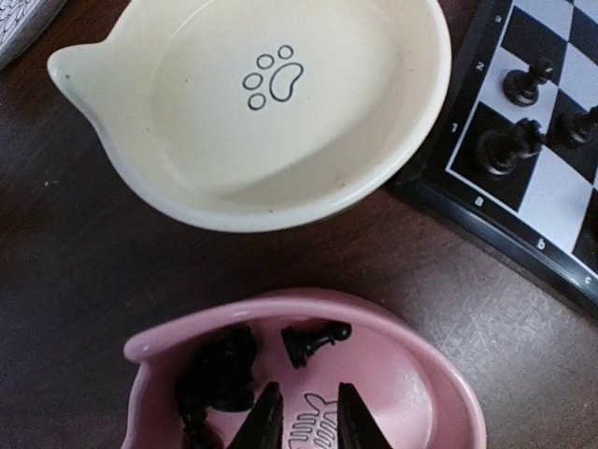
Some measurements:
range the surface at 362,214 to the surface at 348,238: 0.4 inches
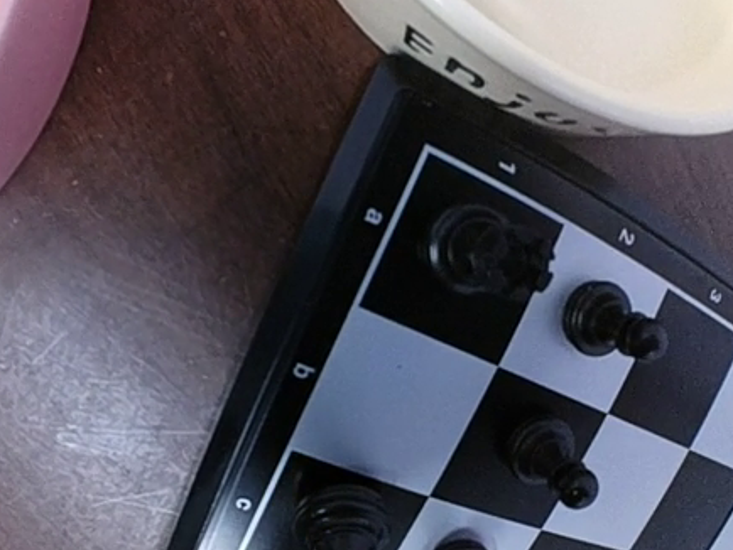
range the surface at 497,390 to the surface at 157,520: 3.4 inches
